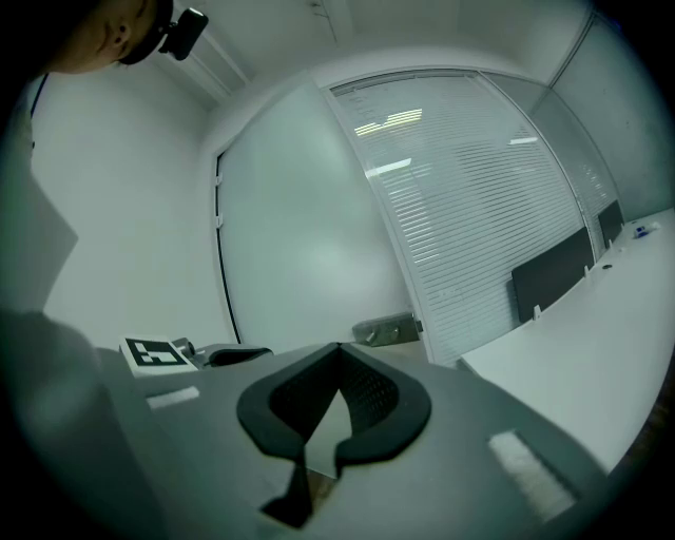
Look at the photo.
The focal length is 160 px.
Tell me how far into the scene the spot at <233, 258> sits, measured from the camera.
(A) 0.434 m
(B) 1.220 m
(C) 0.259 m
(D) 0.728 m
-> (D)
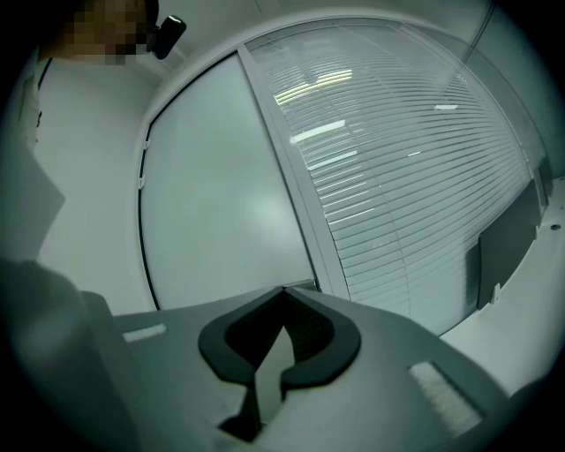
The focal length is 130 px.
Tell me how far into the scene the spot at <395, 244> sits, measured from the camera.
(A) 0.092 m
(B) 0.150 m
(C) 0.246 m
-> (C)
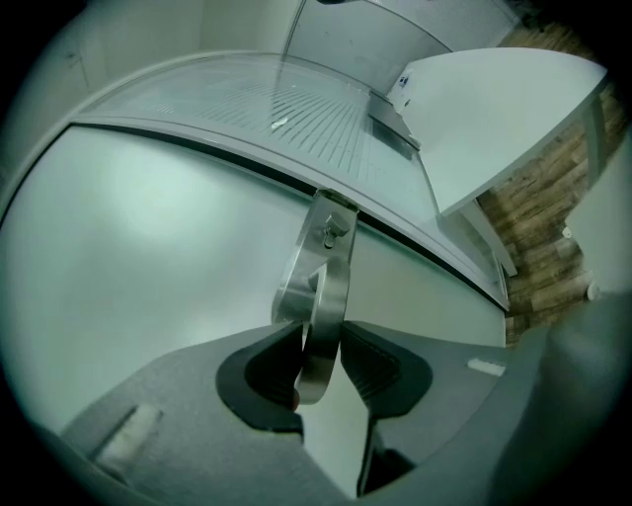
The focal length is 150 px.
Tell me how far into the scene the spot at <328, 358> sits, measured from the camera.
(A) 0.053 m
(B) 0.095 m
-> (B)
